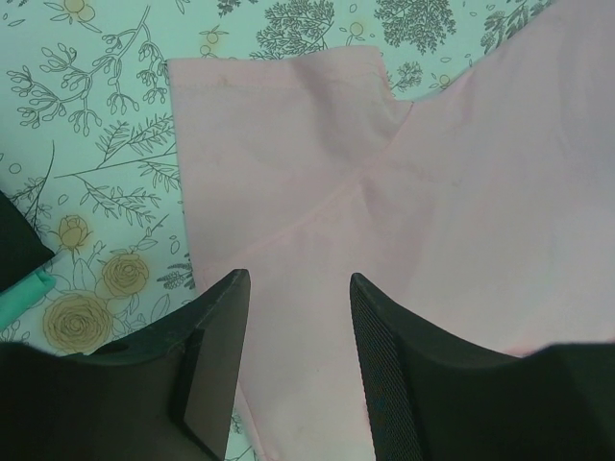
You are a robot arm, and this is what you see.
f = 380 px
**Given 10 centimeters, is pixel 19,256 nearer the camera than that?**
no

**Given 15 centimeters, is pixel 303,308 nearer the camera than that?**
no

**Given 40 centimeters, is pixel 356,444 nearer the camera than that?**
yes

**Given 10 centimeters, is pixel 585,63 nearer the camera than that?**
no

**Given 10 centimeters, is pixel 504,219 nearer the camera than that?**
no

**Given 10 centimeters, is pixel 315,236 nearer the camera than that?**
no

